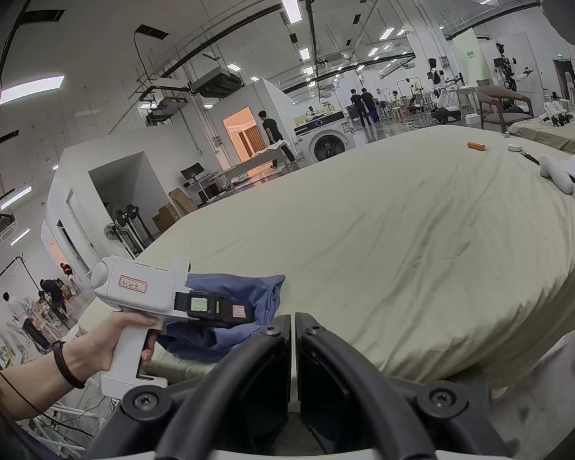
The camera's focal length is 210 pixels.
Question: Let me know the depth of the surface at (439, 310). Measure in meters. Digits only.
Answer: 0.18

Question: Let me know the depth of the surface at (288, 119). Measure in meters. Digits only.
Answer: 7.05

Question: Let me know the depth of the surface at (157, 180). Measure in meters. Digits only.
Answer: 5.07

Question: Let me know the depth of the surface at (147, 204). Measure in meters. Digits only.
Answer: 5.44

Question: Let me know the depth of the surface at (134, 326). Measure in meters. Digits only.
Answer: 0.20

